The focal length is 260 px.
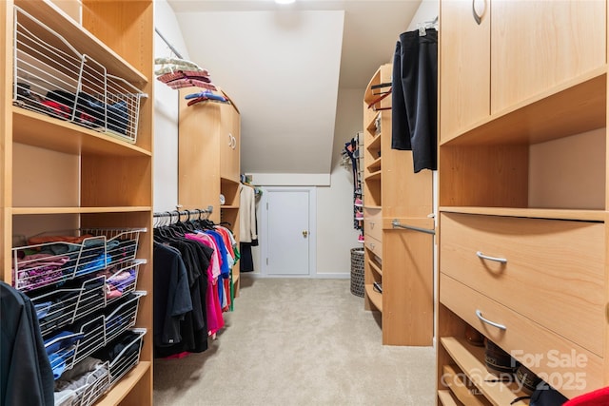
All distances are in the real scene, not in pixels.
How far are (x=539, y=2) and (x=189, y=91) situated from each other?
2.70 m

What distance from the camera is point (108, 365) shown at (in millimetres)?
1160

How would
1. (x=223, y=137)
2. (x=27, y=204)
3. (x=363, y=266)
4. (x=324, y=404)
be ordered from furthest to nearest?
(x=363, y=266) > (x=223, y=137) > (x=324, y=404) > (x=27, y=204)

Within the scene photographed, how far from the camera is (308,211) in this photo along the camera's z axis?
169 inches

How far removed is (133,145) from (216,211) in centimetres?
140

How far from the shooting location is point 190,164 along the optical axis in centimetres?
256

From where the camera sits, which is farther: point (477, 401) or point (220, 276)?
point (220, 276)

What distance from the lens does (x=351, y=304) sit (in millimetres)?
3062

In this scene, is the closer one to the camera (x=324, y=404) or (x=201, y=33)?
(x=324, y=404)

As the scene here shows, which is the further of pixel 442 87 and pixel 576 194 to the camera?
pixel 442 87

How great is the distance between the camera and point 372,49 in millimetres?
3023

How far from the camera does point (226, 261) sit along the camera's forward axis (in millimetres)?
2115

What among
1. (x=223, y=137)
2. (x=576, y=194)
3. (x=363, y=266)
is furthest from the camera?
(x=363, y=266)

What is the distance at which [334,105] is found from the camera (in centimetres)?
323

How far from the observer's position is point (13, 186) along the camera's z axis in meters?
1.10

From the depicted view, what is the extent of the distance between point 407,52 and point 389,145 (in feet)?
2.76

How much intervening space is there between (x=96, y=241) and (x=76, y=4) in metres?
1.25

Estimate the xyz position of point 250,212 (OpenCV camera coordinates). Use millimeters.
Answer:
(-739, 131, 3594)

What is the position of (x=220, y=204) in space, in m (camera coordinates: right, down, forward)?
(-0.88, 0.02, 2.73)

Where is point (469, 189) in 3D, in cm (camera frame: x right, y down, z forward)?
(72, -6, 114)

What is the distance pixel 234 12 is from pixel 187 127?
123 cm

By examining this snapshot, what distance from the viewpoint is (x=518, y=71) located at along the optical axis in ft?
2.48

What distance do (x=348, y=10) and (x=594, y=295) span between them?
2800mm
